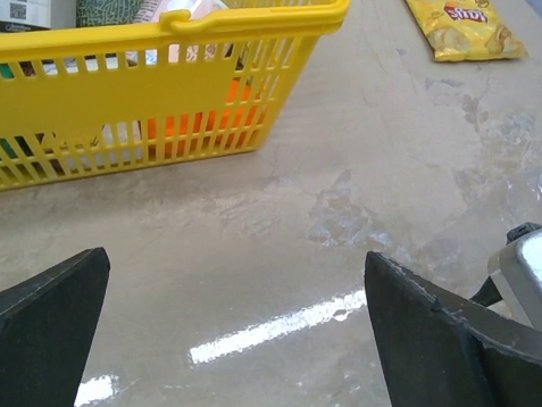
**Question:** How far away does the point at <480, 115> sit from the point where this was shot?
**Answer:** Looks like 67.2 centimeters.

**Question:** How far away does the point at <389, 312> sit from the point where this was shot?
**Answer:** Looks like 12.3 centimeters.

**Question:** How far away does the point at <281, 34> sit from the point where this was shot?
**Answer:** Looks like 35.6 centimeters.

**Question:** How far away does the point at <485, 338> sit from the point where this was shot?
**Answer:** Looks like 7.8 centimeters.

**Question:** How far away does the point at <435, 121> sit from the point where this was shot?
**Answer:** Looks like 65.0 centimeters.

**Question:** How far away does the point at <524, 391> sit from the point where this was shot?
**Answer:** Looks like 6.3 centimeters.

